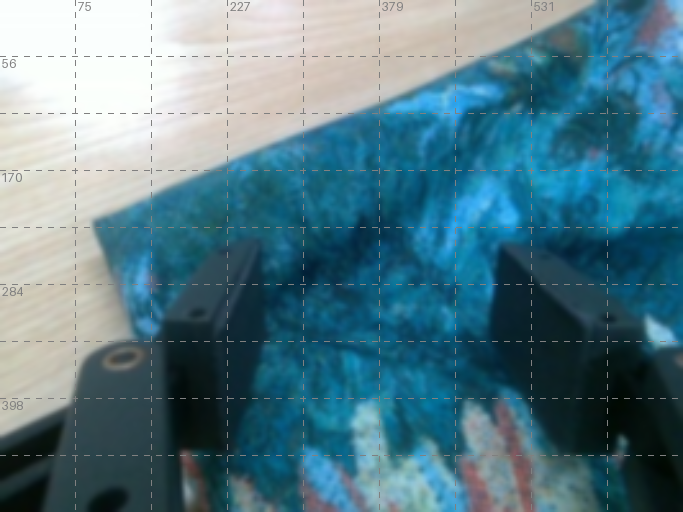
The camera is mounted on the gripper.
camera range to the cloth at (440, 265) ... 10 centimeters
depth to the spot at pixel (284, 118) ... 15 centimeters
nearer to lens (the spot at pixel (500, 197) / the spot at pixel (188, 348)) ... The spot at pixel (188, 348)
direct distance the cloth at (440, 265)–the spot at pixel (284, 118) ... 8 centimeters
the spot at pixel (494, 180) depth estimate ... 11 centimeters
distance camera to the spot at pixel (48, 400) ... 10 centimeters
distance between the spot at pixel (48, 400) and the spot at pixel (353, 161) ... 8 centimeters
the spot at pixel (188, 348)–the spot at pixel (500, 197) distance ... 8 centimeters
